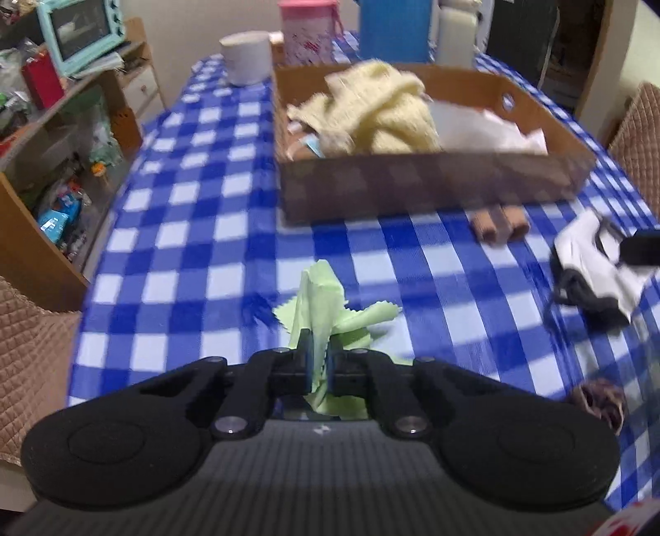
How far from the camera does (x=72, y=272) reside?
22.20 inches

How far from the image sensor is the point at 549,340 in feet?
0.59

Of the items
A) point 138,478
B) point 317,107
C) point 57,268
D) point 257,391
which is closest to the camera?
point 138,478

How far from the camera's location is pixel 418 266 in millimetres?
222

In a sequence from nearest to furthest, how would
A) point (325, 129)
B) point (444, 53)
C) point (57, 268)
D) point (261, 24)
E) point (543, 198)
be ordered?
1. point (325, 129)
2. point (543, 198)
3. point (444, 53)
4. point (57, 268)
5. point (261, 24)

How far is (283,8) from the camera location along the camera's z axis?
356 millimetres

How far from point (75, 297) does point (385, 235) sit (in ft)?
2.66

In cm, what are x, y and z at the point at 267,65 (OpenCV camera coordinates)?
(-8.9, -32.2, 42.8)

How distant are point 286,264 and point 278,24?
113.5cm

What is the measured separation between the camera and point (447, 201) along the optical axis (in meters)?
0.25

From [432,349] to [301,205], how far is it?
13.9cm

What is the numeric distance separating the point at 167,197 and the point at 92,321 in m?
0.14

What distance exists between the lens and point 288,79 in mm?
332

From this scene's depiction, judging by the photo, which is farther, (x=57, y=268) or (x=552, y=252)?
(x=57, y=268)

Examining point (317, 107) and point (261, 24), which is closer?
point (317, 107)

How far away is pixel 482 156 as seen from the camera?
0.682 ft

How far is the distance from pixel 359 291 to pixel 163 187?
228 mm

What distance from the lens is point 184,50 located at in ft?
3.03

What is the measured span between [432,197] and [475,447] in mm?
223

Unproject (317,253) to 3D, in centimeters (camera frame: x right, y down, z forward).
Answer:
(-0.3, -0.6, 23.2)

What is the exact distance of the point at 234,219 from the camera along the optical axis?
25.5 cm

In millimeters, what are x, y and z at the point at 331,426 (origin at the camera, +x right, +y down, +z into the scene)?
(2, 36, 60)

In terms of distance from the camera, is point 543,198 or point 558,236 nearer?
point 558,236
